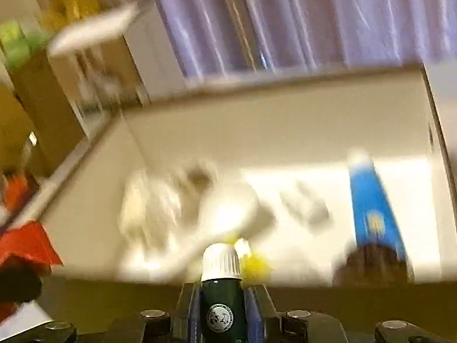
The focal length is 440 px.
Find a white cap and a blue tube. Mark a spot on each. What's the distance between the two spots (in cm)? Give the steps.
White cap: at (219, 261), depth ≈ 14.2 cm
Blue tube: at (375, 222), depth ≈ 37.9 cm
Offset in the image plane ≈ 13.8 cm
Depth offset = 37.9 - 14.2 = 23.7 cm
Straight-line distance = √(offset in the image plane² + depth offset²) = √(13.8² + 23.7²) = 27.4 cm
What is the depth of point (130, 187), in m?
0.493
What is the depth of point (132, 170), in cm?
51.8
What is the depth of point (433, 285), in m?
0.209
